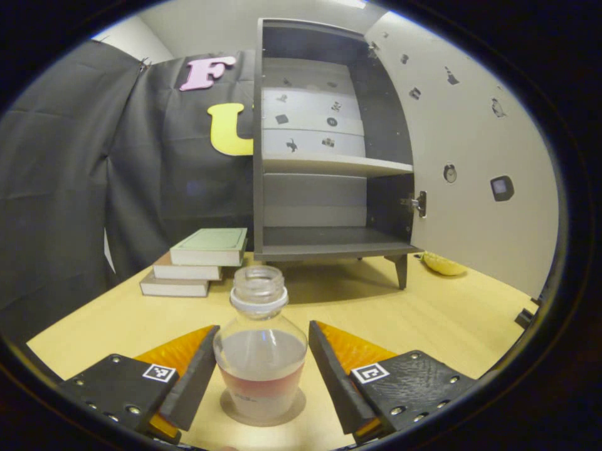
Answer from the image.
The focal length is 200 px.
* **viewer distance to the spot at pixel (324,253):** 38.1 cm
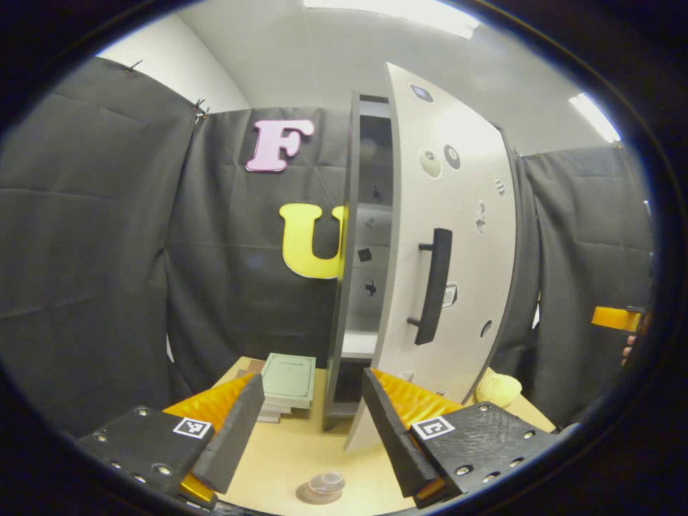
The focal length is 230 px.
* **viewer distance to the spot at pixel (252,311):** 85.9 cm
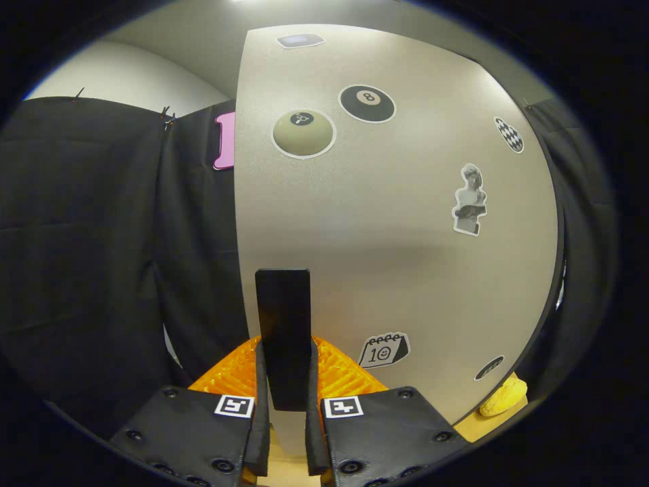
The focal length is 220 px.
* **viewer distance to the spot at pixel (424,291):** 15.1 cm
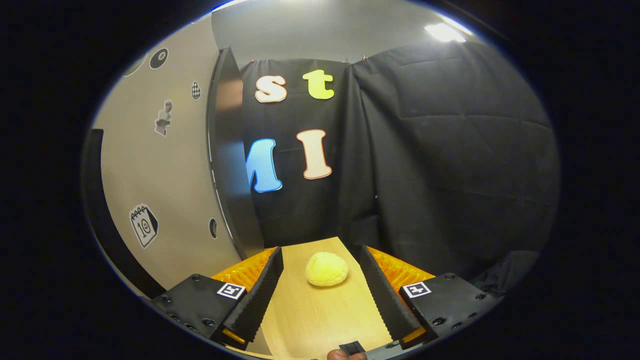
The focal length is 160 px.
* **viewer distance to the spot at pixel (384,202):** 83.6 cm
